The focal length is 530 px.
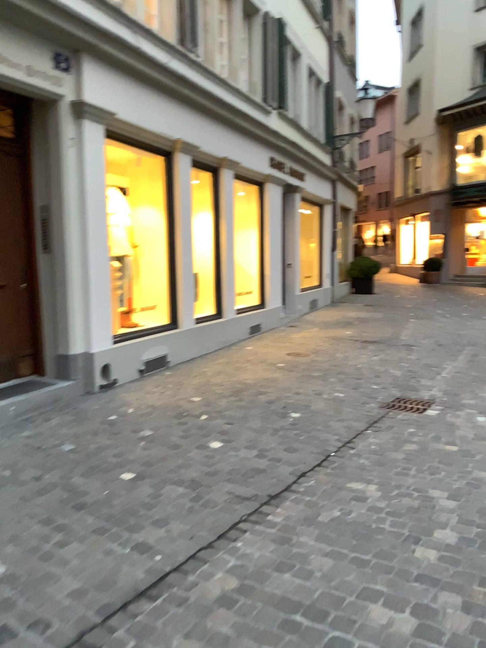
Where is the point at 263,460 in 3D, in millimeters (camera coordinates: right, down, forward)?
(143, 969, 3594)

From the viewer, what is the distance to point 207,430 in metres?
4.17

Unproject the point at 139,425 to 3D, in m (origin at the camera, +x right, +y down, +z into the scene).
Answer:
(-0.82, 0.87, 4.26)

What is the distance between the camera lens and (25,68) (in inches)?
170

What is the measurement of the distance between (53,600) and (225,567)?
0.72m

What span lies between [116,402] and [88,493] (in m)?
1.83

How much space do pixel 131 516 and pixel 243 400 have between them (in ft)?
7.41

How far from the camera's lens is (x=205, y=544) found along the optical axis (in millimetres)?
2566

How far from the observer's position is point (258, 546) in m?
2.53

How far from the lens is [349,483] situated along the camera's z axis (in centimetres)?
320

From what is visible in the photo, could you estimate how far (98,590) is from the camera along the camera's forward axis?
2219 mm

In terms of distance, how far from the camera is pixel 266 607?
2080 millimetres

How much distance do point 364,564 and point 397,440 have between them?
1.69 meters

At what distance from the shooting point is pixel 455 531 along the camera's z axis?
257 cm

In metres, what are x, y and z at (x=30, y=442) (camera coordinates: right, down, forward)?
(-1.53, 0.91, 3.86)

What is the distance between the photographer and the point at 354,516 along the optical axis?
110 inches
